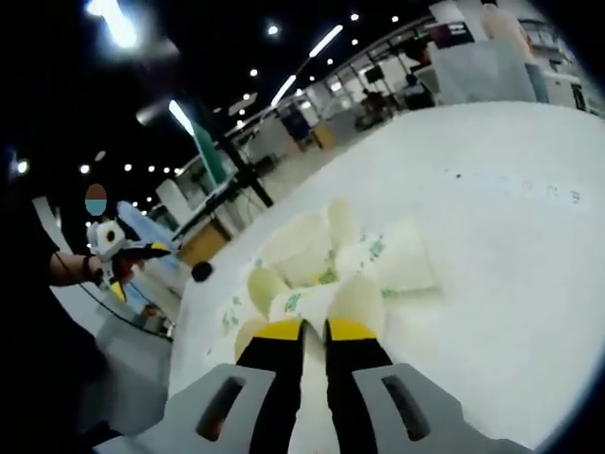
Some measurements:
Given the point at x=388, y=309 and the point at x=150, y=277, the farther one from the lens is the point at x=150, y=277.
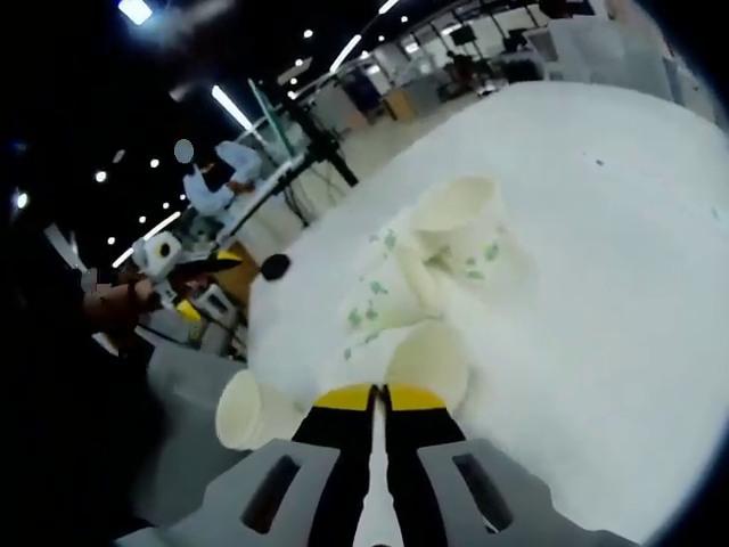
Given the point at x=408, y=259 and the point at x=264, y=267, the farther one from the lens is the point at x=264, y=267.
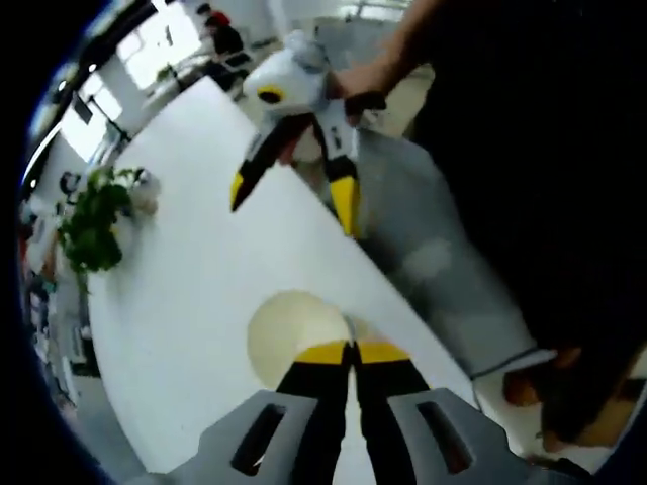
Given the point at x=202, y=161 and the point at x=338, y=251, the farther one from the lens is the point at x=202, y=161.
